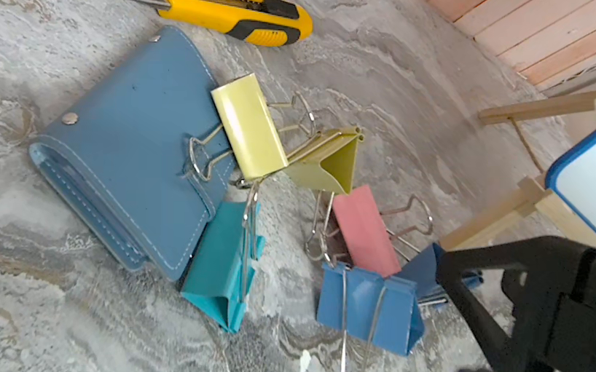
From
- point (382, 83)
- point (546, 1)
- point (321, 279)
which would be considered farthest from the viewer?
point (546, 1)

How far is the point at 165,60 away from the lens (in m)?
0.231

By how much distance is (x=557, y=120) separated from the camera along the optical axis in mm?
772

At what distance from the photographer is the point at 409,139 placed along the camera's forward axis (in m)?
0.432

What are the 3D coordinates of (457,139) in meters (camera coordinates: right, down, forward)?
(0.150, -0.046, 0.504)

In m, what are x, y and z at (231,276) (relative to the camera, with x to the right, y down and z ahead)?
(-0.031, 0.036, 0.218)

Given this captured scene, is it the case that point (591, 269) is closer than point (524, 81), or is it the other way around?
point (591, 269)

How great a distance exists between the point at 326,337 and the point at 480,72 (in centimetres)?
44.3

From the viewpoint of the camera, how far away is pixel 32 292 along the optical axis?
17.8 cm

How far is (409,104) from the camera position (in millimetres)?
456

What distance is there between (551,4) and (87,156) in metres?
0.679

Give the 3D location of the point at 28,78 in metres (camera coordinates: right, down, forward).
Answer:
(-0.119, -0.044, 0.196)

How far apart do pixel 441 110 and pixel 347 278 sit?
0.276 metres

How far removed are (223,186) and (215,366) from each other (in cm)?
7.7

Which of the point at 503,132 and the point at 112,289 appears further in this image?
the point at 503,132

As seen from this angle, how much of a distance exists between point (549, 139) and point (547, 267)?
21.54 inches

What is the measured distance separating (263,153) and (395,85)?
23.0cm

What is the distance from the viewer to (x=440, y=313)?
1.247 ft

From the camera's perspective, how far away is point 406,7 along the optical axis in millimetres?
526

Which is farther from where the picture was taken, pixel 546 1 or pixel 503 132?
pixel 546 1

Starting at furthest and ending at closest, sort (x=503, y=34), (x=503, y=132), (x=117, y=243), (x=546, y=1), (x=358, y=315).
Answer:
1. (x=503, y=34)
2. (x=546, y=1)
3. (x=503, y=132)
4. (x=358, y=315)
5. (x=117, y=243)

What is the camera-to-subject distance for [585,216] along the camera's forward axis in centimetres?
39.0

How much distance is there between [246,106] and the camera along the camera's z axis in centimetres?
25.0
